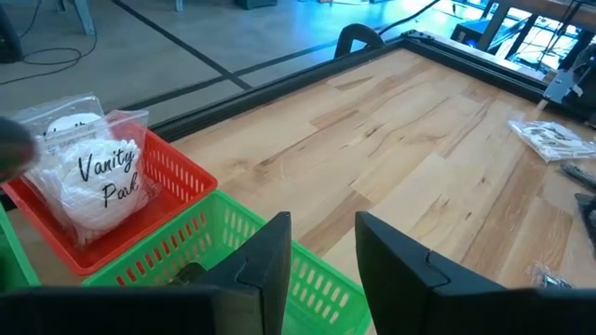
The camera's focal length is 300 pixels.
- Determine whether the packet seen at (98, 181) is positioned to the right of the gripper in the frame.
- nope
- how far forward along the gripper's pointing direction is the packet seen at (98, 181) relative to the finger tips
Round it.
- 12 cm
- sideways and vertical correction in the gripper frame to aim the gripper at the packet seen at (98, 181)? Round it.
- left by 17 cm, down by 3 cm
